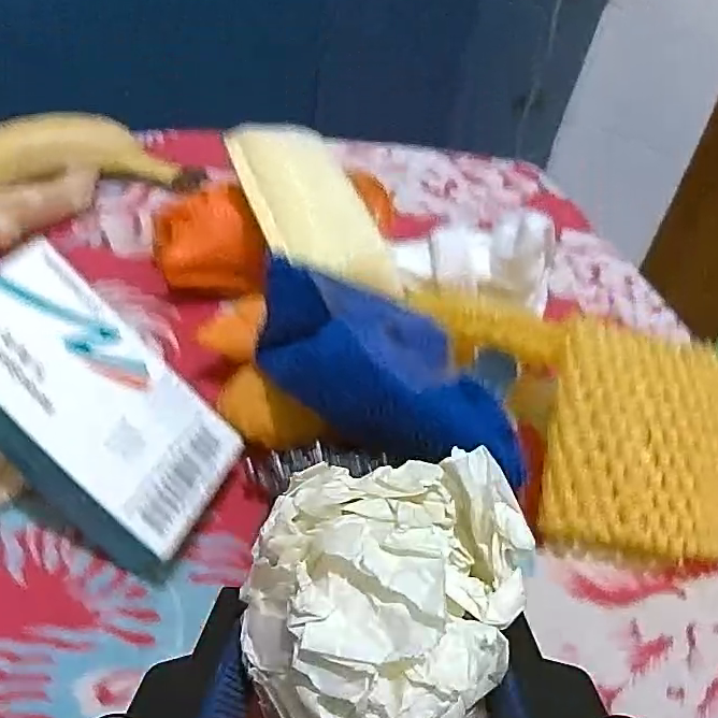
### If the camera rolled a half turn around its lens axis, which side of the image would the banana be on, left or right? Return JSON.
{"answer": "right"}

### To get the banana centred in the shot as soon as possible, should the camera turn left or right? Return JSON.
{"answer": "left"}

